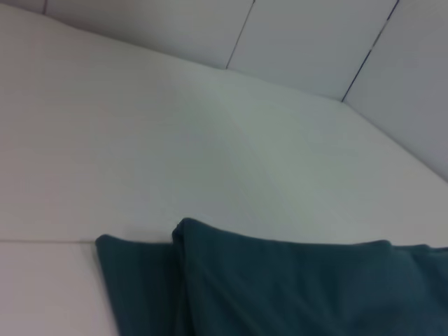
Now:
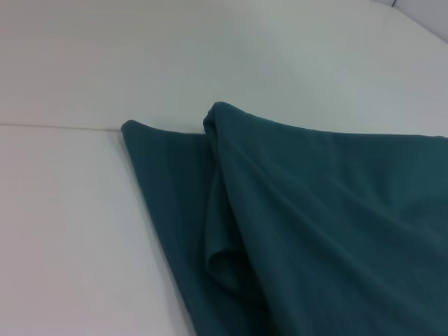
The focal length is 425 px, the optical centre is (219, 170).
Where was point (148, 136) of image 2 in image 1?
[120, 249]
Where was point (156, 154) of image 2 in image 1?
[127, 269]
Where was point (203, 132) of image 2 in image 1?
[171, 242]
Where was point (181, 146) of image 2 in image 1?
[151, 259]
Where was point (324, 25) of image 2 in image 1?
[281, 123]
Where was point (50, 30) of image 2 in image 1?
[30, 134]
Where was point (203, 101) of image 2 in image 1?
[171, 207]
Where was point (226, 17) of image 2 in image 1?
[194, 116]
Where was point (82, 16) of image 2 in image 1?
[61, 118]
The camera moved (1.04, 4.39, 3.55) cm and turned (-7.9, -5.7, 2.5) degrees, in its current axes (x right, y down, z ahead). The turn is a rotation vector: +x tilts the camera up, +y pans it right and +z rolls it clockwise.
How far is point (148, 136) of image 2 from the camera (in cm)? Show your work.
Match in image 1: (120, 249)
Lens distortion: small
With the camera's turn undone = (120, 249) rotated by (7.9, 5.7, -2.5) degrees = (167, 192)
Disparity in y = 192 − 136 = 56 px
Pixels from centre = 192 − 170 = 22 px
Depth = (focal length × move down − pixels from centre × move ahead) / disparity = (425 × 4.39 − 22 × 3.55) / 56 = (1865.75 − 78.1) / 56 = 1787.65 / 56 = 31.9 cm
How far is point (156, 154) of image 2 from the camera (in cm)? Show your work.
Match in image 1: (127, 269)
Lens distortion: small
With the camera's turn undone = (127, 269) rotated by (7.9, 5.7, -2.5) degrees = (175, 211)
Disparity in y = 211 − 154 = 57 px
Pixels from centre = 211 − 170 = 41 px
Depth = (focal length × move down − pixels from centre × move ahead) / disparity = (425 × 4.39 − 41 × 3.55) / 57 = (1865.75 − 145.55) / 57 = 1720.2 / 57 = 30.2 cm
